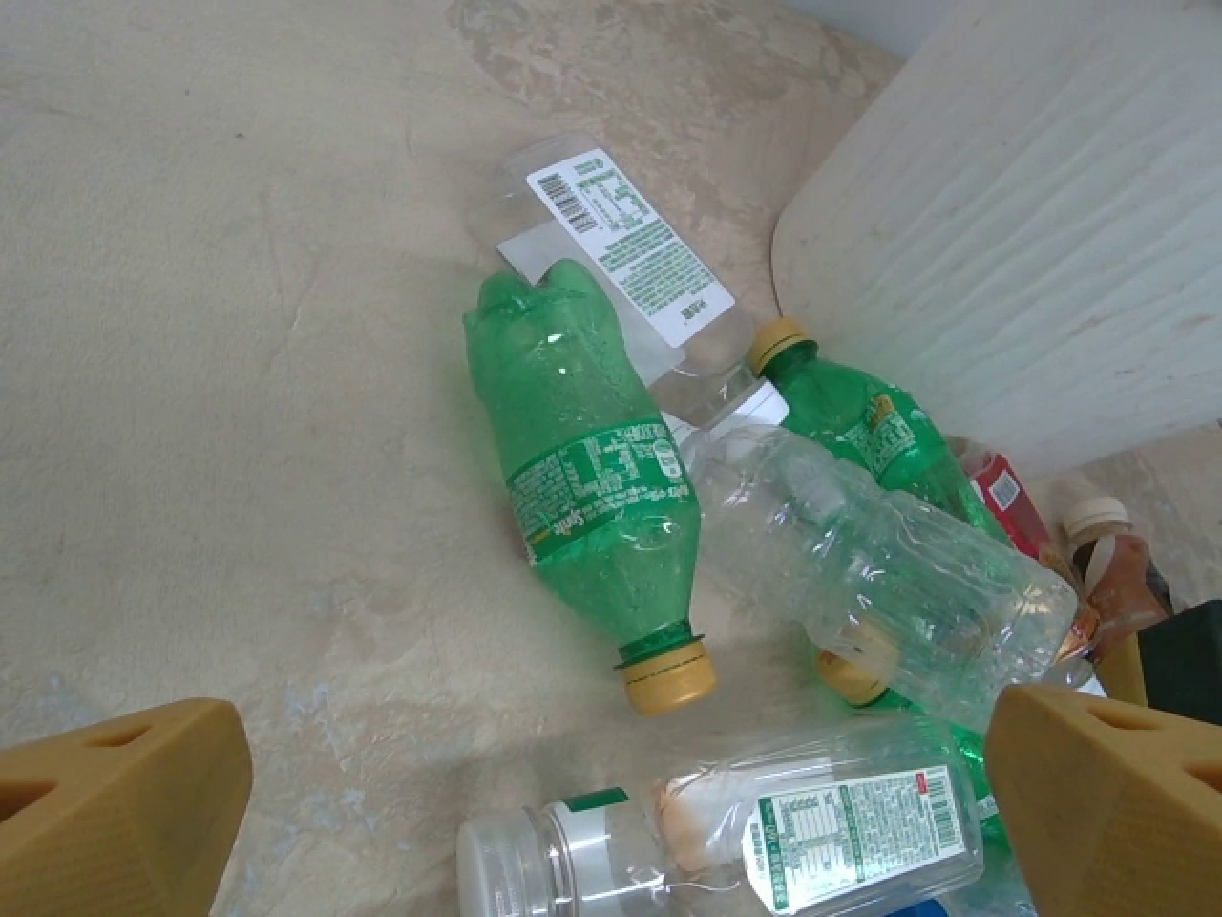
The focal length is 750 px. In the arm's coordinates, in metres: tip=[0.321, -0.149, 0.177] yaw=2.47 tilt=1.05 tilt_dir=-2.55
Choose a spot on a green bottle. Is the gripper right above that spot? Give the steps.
Green bottle: at (575, 461)
Where the gripper would land: (351, 808)
Offset right in the image ≈ 0.041 m
Offset up in the image ≈ 0.101 m
Image right, in the arm's axes = (cos(yaw), sin(yaw)) = (cos(2.47), sin(2.47)) = (-0.783, 0.622)
Image up, in the arm's axes = (-sin(yaw), cos(yaw)) = (-0.622, -0.783)
Move = offset right × image right + offset up × image up = 0.041 × (-0.783, 0.622) + 0.101 × (-0.622, -0.783) = (-0.095, -0.054) m
Goal = tip + move = (0.321, -0.149) + (-0.095, -0.054) = (0.226, -0.203) m
Length of the move = √((-0.095)² + (-0.054)²) = 0.109 m
Lined up (within 0.02 m)? 0.109 ≥ 0.02, so no
